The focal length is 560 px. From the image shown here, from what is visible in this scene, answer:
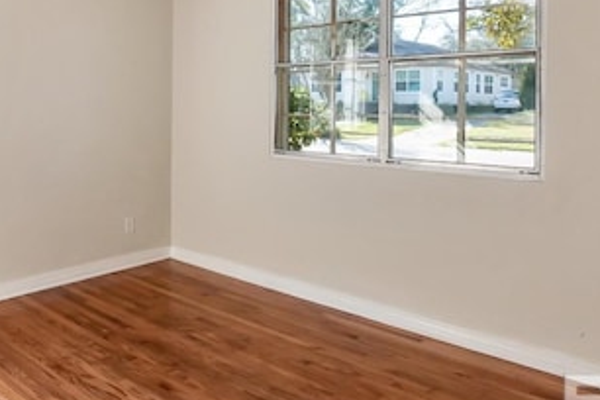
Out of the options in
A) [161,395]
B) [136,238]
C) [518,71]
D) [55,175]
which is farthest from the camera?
[136,238]

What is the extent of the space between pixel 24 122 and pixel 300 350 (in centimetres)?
235

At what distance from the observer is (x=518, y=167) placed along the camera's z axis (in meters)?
3.33

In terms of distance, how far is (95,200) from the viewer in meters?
4.22

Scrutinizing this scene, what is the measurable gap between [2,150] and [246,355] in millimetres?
2094

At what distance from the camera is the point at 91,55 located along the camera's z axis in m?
4.00

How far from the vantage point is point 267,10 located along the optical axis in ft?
13.3

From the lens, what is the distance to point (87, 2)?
390cm

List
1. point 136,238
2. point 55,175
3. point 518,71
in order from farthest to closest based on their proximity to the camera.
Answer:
point 136,238
point 55,175
point 518,71

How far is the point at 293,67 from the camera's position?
409cm

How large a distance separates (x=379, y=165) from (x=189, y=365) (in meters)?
1.69

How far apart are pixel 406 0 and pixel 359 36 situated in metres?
0.37

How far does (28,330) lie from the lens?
3.23 meters

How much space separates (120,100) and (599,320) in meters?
3.33

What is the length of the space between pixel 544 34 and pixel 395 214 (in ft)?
4.27

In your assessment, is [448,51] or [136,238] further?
[136,238]

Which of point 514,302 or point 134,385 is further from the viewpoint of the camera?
point 514,302

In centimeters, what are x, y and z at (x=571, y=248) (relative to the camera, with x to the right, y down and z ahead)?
(130, 21, 320)

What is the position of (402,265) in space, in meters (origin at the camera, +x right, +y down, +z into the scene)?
(0.59, 0.38, 3.73)

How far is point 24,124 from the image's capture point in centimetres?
363

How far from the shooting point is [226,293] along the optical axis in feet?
13.6

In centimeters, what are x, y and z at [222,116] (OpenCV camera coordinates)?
(-63, -67, 442)

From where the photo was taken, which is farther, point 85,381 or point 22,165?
point 22,165
